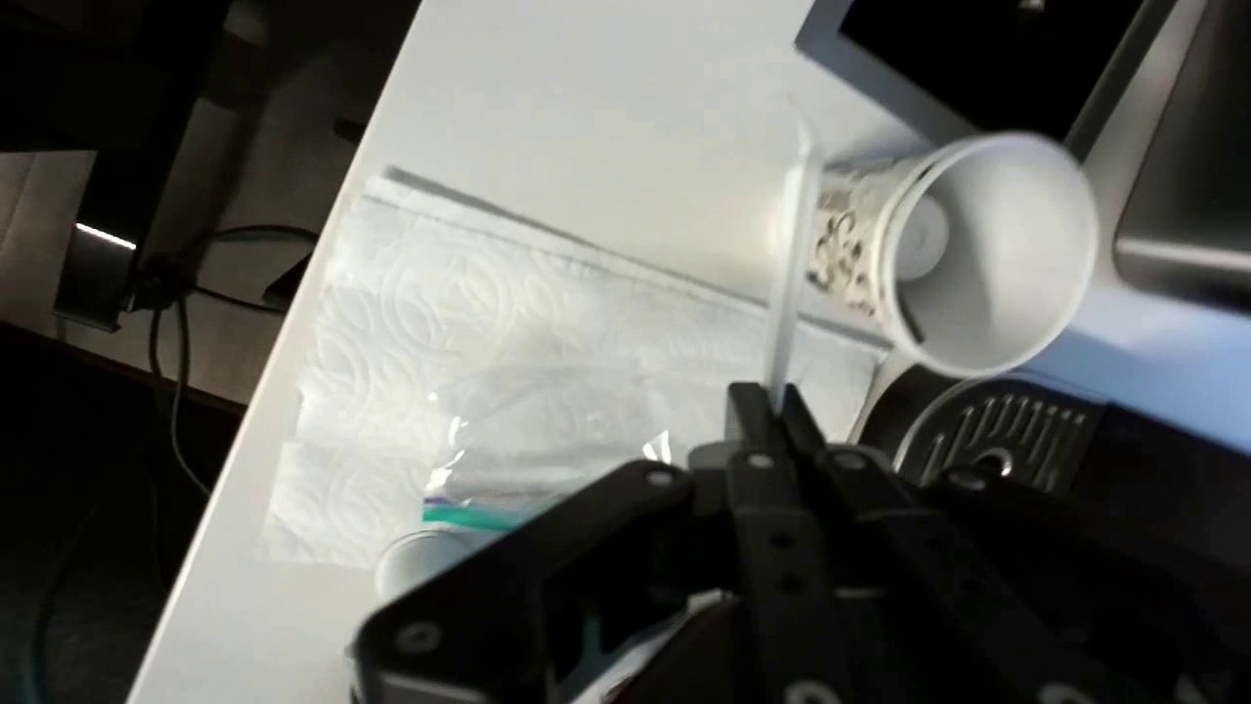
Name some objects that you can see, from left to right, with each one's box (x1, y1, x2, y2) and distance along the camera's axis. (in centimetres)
white paper towel: [261, 178, 881, 568], 33.1 cm
clear plastic zip bag: [423, 367, 674, 531], 35.4 cm
black drip tray: [895, 378, 1103, 495], 39.7 cm

